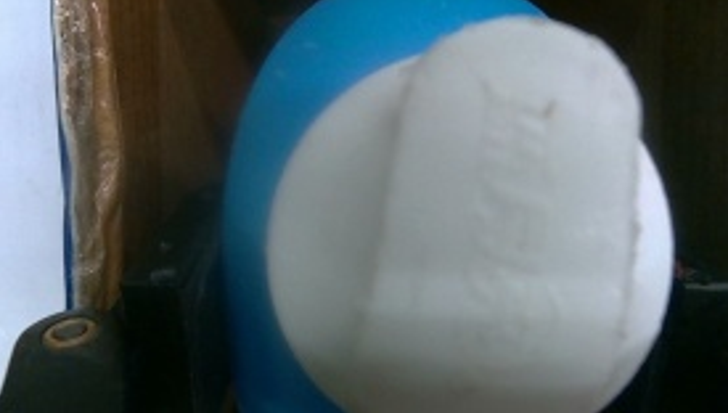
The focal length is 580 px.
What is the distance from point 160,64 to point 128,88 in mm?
15

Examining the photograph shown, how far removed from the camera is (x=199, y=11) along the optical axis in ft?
0.36

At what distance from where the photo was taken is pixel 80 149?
2.95 inches

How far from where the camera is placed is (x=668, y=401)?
0.249ft

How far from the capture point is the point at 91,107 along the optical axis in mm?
75

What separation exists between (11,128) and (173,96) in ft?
0.65

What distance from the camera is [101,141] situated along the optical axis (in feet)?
0.25

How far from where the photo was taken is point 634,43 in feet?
0.30

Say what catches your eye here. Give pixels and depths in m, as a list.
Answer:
- cardboard box (131,104): 0.084 m

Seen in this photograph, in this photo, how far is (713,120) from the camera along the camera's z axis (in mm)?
88

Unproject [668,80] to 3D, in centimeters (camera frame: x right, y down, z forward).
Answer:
(5.3, -2.2, 10.0)

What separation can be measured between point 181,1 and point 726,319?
0.10 metres

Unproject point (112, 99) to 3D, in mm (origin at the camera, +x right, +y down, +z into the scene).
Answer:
(-35, -15, 78)

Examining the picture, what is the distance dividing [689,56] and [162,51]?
8.9 cm

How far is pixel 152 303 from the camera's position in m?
0.07
